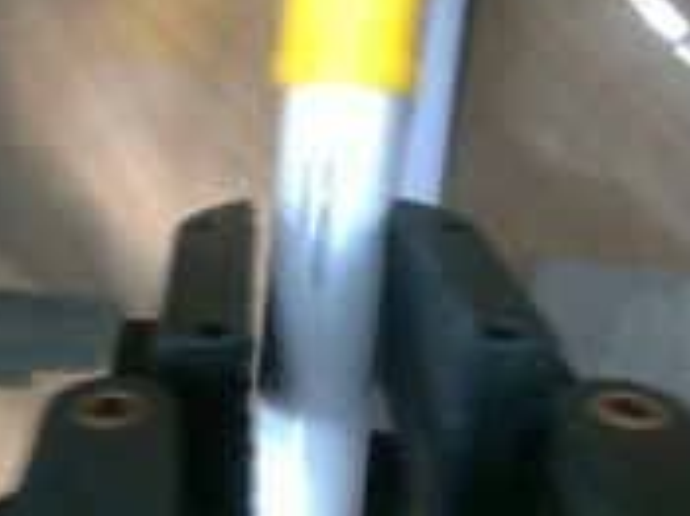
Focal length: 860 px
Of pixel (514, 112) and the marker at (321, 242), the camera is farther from pixel (514, 112).
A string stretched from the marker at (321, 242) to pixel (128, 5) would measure nine centimetres.
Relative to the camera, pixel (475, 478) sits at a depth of eight centimetres.
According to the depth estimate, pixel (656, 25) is fourteen centimetres from the camera.
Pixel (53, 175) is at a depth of seventeen centimetres.
